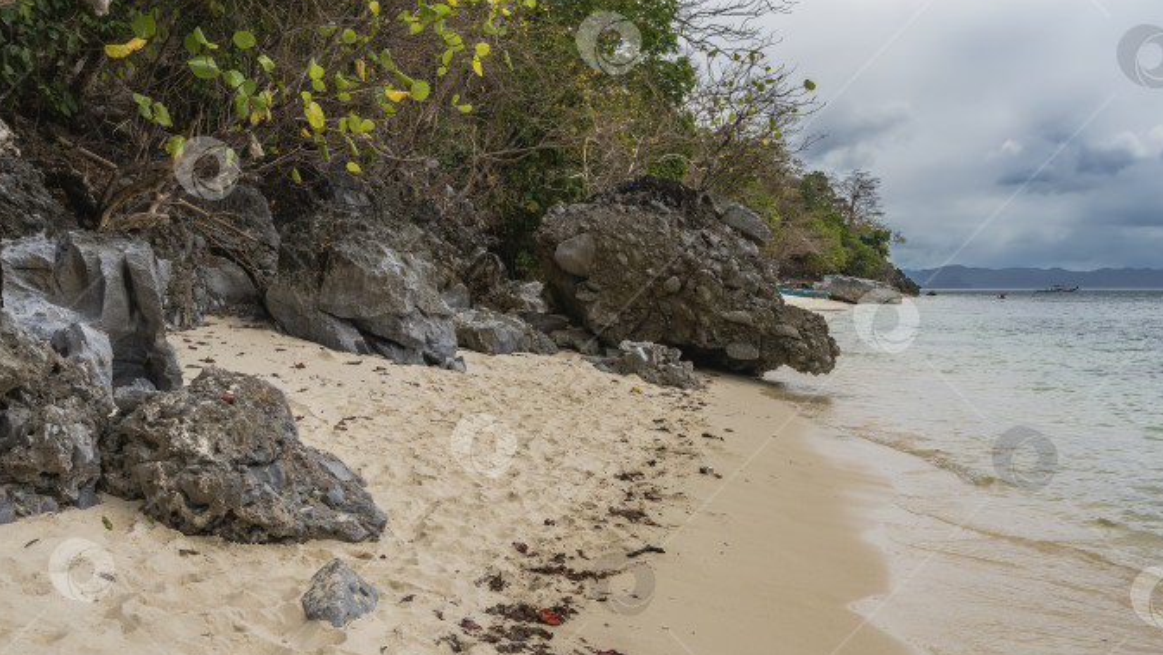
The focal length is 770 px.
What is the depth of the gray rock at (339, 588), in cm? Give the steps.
Edge pixels: (321, 567), (371, 613)
Real size ≈ 26.8 cm
Apparent size = √((371 − 321)² + (613 − 567)²) = 68 px
Depth = focal length × real size / apparent size = 770 × 26.8 / 68 = 303.5 cm
